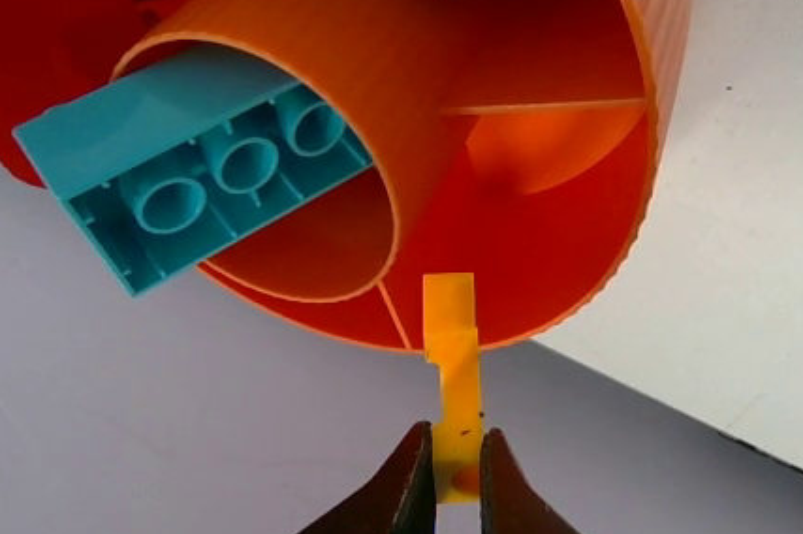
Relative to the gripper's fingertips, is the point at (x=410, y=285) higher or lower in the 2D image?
higher
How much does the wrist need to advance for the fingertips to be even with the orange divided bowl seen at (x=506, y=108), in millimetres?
43 mm
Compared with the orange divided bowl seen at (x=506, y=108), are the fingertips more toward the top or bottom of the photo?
bottom
